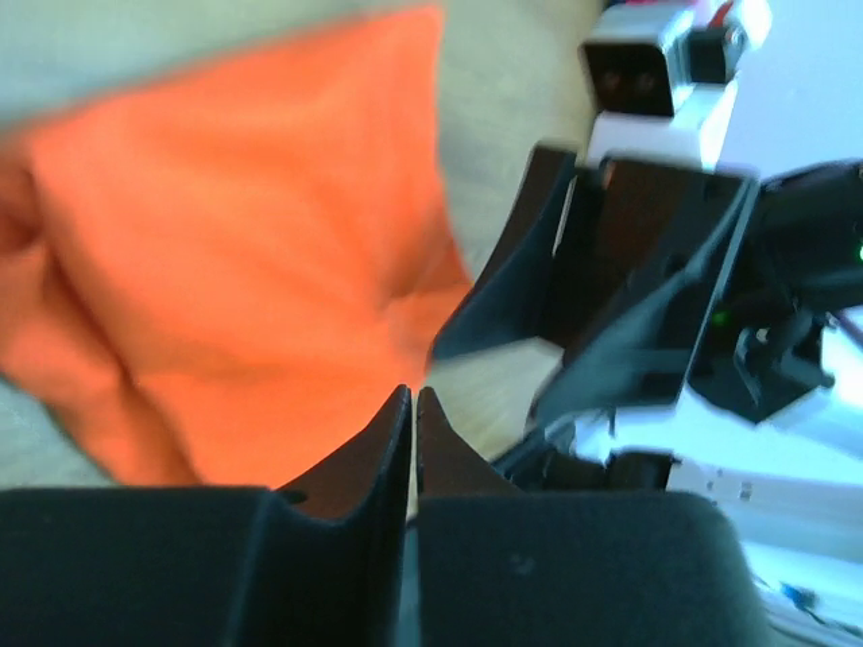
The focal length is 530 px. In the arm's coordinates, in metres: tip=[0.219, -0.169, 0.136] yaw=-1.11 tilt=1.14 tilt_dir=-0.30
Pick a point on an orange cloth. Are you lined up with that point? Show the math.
Orange cloth: at (223, 374)
Going straight down, the gripper lands at: (188, 353)
Gap right in the image ≈ 0.018 m
Gap up in the image ≈ -0.013 m
Image right, in the arm's axes = (cos(yaw), sin(yaw)) = (cos(-1.11), sin(-1.11)) = (0.445, -0.896)
Image up, in the arm's axes = (-sin(yaw), cos(yaw)) = (0.896, 0.445)
Move = gap right × image right + gap up × image up = 0.018 × (0.445, -0.896) + (-0.013) × (0.896, 0.445) = (-0.004, -0.022) m
Goal = tip + move = (0.219, -0.169) + (-0.004, -0.022) = (0.215, -0.191) m
Distance to move = √((-0.004)² + (-0.022)²) = 0.022 m
Lined up (within 0.02 m)? 0.022 ≥ 0.02, so no
